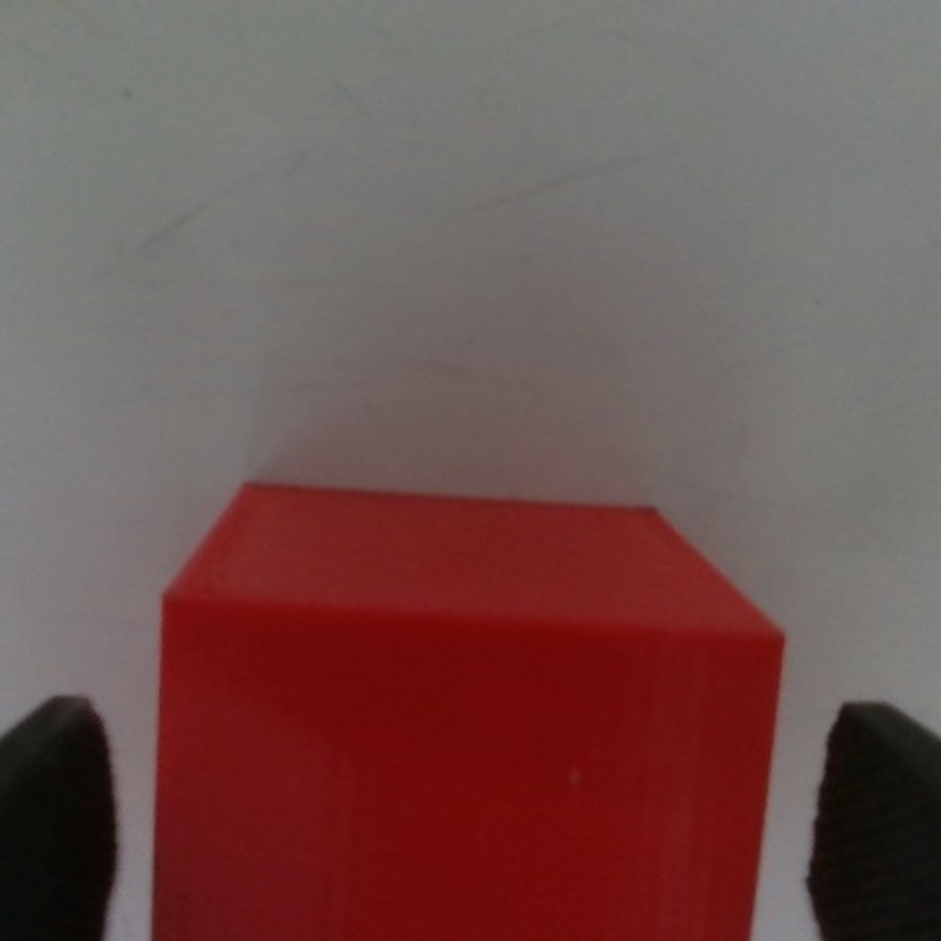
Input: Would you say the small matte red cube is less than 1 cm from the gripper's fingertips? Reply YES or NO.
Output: NO
